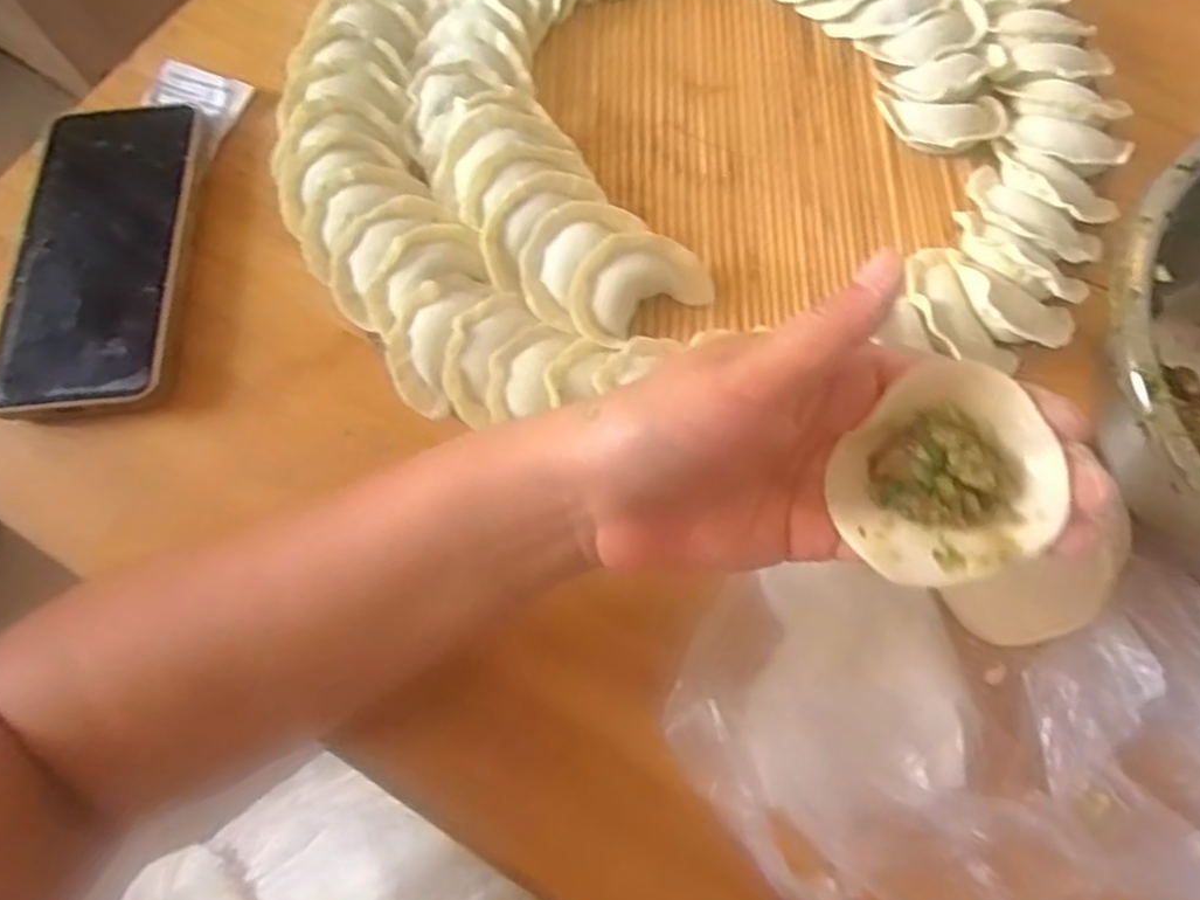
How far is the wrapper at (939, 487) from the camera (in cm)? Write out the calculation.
Opposite edges: (824, 477), (1070, 476)
Actual span ≈ 7.1 cm
Span in pixels = √((1070 − 824)² + (477 − 476)²) = 246 px
Focal length ≈ 830 px
Depth = focal length × actual span / span in pixels = 830 × 7.1 / 246 = 24.0 cm
